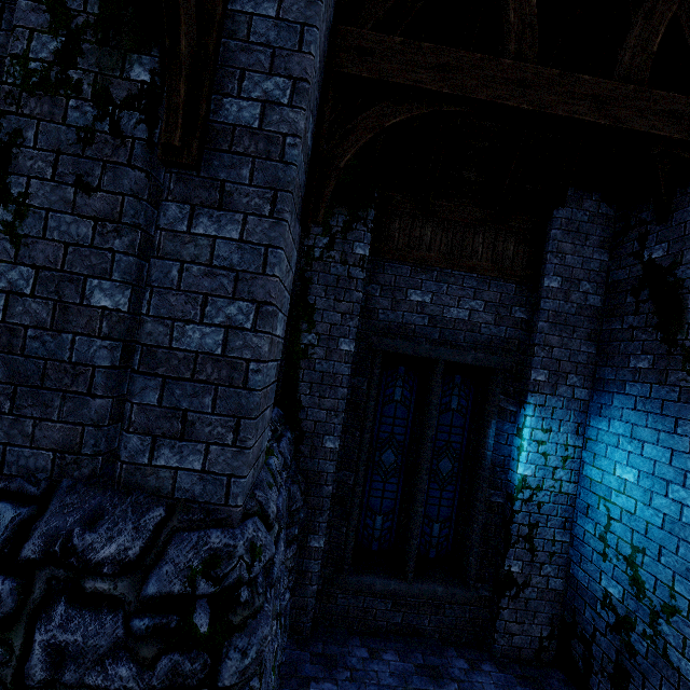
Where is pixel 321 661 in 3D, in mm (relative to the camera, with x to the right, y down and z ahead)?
(-323, 4407, 4805)

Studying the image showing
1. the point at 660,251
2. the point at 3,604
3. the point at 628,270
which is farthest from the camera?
the point at 628,270

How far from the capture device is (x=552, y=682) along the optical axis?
504cm

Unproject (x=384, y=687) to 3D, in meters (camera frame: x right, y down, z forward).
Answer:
(0.52, 4.53, 4.57)

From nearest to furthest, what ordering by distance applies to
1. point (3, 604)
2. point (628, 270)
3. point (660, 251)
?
point (3, 604) → point (660, 251) → point (628, 270)

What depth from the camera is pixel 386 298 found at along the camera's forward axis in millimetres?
5590

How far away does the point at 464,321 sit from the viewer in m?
5.65

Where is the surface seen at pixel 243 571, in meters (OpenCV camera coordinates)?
(-0.62, 1.39, 2.11)

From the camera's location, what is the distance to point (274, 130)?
88.5 inches

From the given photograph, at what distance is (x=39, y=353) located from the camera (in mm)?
2143

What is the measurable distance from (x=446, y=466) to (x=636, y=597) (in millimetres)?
2728

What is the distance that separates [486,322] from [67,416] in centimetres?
544

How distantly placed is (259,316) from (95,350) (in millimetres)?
1037

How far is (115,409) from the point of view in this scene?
2264 millimetres

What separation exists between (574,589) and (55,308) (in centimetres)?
738

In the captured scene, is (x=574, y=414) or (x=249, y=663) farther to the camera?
(x=574, y=414)

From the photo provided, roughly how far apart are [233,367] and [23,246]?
1497 millimetres

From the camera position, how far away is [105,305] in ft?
7.11

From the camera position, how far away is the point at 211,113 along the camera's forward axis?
7.31ft

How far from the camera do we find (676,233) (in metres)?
4.57

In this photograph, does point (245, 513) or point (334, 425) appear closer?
point (245, 513)

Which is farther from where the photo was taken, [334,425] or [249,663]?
[334,425]

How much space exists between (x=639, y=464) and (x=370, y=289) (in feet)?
14.4
